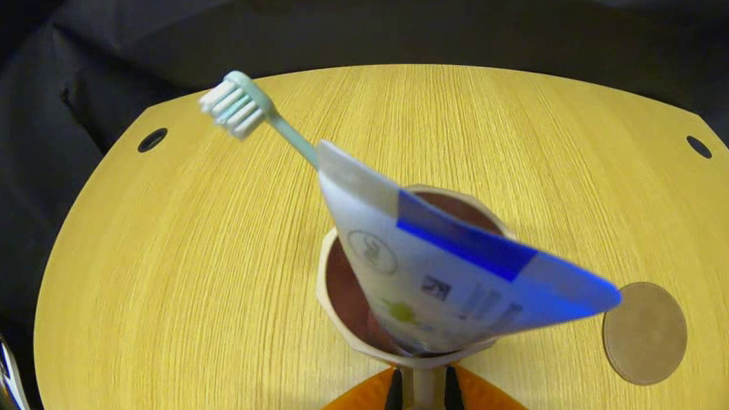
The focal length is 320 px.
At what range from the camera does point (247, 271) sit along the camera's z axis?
0.775 feet

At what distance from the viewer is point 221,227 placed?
271mm

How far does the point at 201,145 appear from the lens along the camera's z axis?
1.223ft

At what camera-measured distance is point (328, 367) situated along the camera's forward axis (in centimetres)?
18.0

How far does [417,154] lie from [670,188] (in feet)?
0.997

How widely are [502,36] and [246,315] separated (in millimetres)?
445

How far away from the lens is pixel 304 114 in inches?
14.48

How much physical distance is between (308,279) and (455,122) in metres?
0.243

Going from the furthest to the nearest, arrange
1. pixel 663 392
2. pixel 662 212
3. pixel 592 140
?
1. pixel 592 140
2. pixel 662 212
3. pixel 663 392

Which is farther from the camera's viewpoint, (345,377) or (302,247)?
(302,247)

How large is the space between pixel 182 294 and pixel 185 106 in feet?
1.251

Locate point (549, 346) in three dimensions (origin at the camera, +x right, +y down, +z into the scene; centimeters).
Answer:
(12.3, 10.7, 16.1)

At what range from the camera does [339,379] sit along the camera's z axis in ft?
0.570

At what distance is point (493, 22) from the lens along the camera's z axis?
307 millimetres

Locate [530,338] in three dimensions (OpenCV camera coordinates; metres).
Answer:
(0.109, 0.100, 0.167)

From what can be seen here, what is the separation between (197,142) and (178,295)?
245mm

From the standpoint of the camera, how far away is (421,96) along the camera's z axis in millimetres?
367

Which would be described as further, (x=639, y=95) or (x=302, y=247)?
(x=639, y=95)

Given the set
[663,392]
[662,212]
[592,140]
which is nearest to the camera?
[663,392]

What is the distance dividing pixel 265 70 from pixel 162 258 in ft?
1.049

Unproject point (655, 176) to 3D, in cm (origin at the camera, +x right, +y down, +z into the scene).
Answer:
(33.1, -5.7, 24.4)

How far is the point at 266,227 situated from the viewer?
263 mm

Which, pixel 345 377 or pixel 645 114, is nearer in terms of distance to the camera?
pixel 345 377
